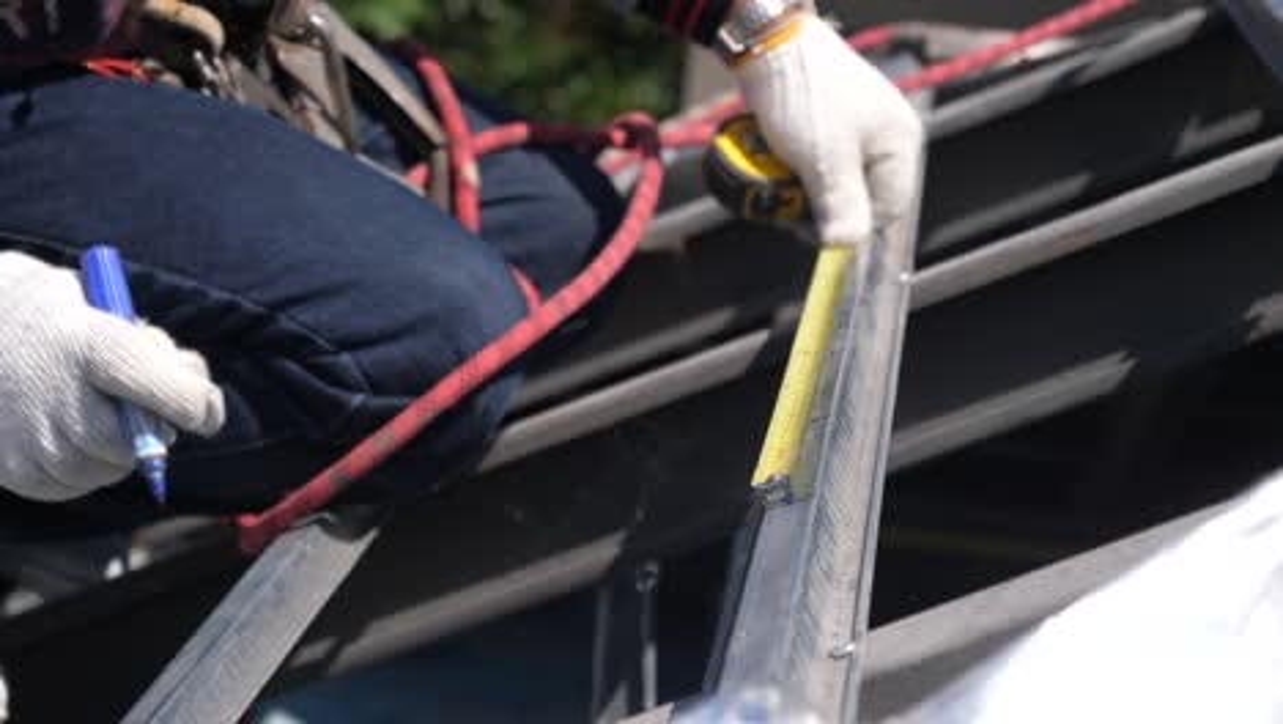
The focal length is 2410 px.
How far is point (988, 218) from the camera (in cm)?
156.3
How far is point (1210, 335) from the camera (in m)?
1.320
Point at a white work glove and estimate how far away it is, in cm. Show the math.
Pixel: (834, 130)
Endpoints: (777, 31), (889, 220)
Span in the image = √((889 − 777)² + (220 − 31)²) = 220 px
Physical span ≈ 12.8 cm
Depth = focal length × physical span / span in the image = 2410 × 12.8 / 220 = 140.2 cm
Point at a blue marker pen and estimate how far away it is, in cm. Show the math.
Pixel: (132, 418)
Endpoints: (97, 248), (160, 503)
Span in the image = √((160 − 97)² + (503 − 248)²) = 263 px
Physical span ≈ 12.8 cm
Depth = focal length × physical span / span in the image = 2410 × 12.8 / 263 = 117.3 cm
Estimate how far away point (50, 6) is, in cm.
121.5
